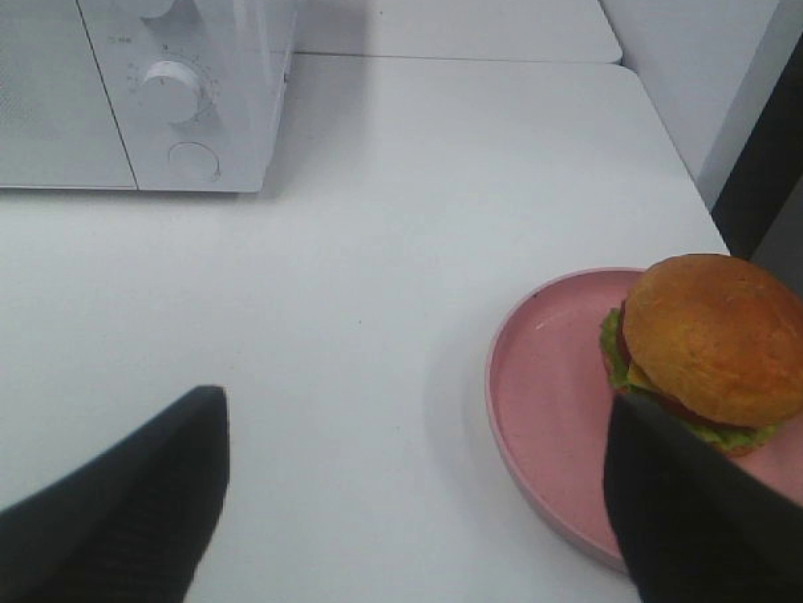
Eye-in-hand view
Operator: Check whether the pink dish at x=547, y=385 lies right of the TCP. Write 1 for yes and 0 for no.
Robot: 1
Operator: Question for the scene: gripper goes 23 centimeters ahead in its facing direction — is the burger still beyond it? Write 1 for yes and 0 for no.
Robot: 0
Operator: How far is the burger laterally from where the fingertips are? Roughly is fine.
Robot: right: 14 centimeters
